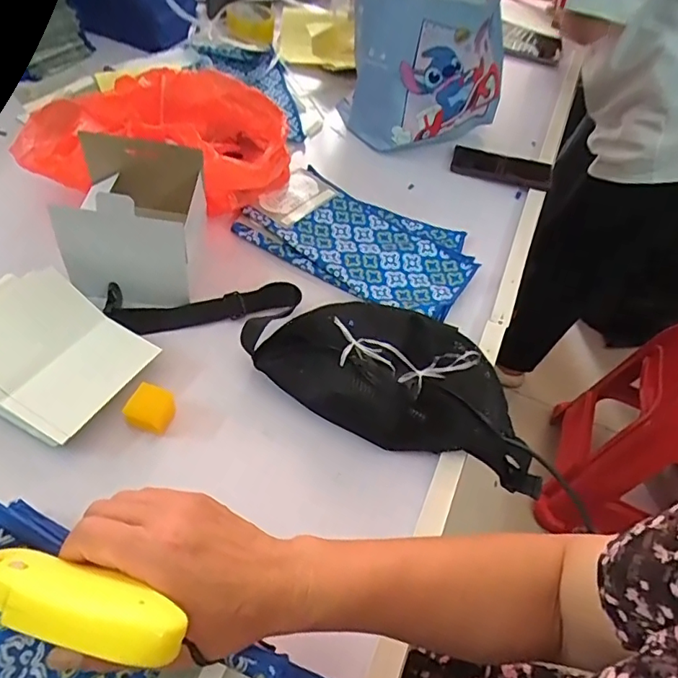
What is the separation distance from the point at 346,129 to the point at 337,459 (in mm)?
584

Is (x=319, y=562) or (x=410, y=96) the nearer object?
(x=319, y=562)

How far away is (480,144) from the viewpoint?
95.5 cm

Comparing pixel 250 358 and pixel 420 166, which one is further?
pixel 420 166

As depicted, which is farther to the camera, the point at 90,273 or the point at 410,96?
the point at 410,96

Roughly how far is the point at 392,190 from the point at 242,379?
54.5 cm

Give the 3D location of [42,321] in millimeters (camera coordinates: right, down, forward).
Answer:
(-289, -17, 520)

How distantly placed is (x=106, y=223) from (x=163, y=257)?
63mm

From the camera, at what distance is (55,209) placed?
20.12 inches

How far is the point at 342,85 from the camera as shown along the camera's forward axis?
979mm

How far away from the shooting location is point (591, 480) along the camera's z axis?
3.705 ft

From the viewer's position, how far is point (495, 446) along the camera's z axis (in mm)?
520

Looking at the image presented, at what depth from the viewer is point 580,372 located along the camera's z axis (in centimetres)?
148.4

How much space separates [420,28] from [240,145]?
0.305 metres

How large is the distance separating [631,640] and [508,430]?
10.53 inches

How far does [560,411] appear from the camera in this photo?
1457 mm

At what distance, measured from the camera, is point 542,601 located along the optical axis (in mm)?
331

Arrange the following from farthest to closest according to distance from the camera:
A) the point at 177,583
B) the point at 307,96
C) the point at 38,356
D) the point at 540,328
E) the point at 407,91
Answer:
the point at 540,328, the point at 307,96, the point at 407,91, the point at 38,356, the point at 177,583

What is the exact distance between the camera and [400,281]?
2.205 ft

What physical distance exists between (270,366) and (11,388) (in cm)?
23.9

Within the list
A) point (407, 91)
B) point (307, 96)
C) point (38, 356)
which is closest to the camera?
point (38, 356)

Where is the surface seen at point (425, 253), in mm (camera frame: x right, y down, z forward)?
(115, -113, 706)

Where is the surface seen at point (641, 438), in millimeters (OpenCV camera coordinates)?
(582, 192, 1023)
